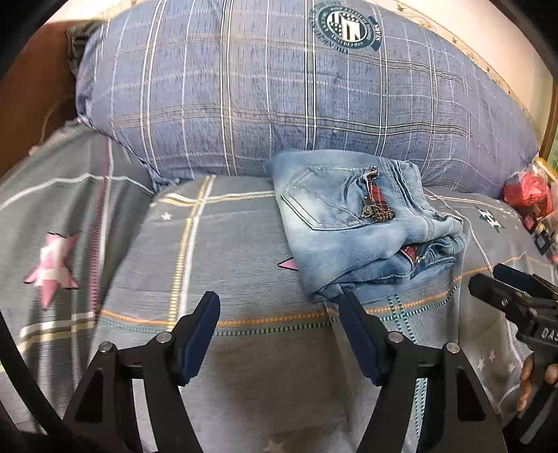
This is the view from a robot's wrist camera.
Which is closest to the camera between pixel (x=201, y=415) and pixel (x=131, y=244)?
pixel (x=201, y=415)
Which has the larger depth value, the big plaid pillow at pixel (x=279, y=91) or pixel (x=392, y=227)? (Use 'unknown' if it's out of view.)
the big plaid pillow at pixel (x=279, y=91)
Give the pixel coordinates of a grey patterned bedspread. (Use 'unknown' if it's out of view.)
(x=244, y=366)
